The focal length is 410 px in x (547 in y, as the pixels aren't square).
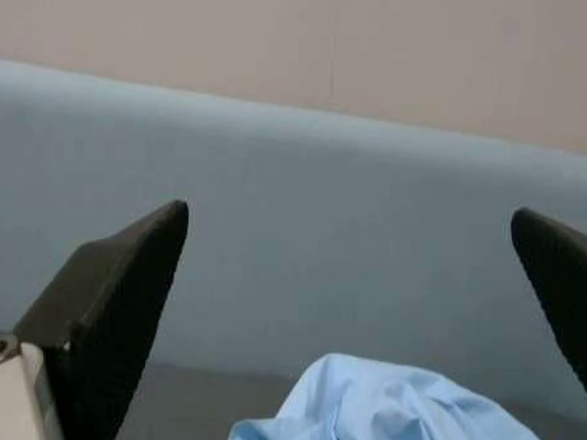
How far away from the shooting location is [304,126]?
74.7 centimetres

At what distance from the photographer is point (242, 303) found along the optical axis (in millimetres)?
791

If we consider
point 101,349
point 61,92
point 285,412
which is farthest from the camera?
point 61,92

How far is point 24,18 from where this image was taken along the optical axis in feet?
2.742

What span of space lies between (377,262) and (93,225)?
0.521 metres

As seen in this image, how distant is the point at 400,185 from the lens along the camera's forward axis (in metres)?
0.742

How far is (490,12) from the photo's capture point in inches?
31.34

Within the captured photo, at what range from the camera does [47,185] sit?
0.765m

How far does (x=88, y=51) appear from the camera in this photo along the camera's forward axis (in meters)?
0.845

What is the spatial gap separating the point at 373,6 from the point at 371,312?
0.443 metres

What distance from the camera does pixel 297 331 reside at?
797mm

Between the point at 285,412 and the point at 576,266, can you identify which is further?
the point at 285,412

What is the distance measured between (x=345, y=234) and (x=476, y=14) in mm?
418

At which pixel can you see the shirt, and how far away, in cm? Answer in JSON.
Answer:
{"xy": [403, 439], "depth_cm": 49.9}

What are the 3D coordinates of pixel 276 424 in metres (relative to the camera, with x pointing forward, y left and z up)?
(0.554, 0.021, -0.204)

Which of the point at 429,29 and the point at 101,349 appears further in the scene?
the point at 429,29

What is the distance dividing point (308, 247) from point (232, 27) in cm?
35.7

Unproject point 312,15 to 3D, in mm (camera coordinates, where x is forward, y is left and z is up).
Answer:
(810, -38, 298)
